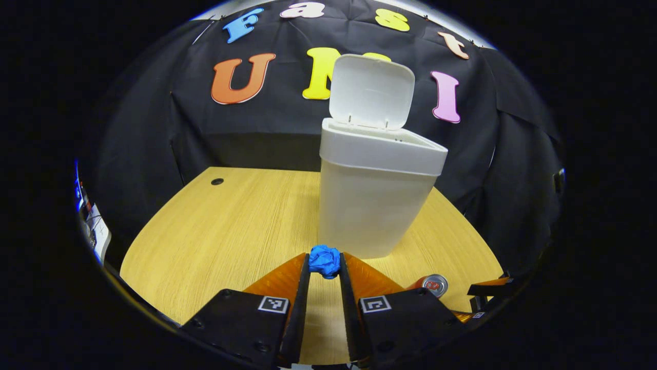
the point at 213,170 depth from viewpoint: 0.582 metres
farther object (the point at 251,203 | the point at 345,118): The point at 251,203
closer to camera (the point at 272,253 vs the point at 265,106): The point at 272,253
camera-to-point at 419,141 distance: 0.239 metres
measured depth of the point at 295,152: 0.617 metres
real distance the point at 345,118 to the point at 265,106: 0.382 metres
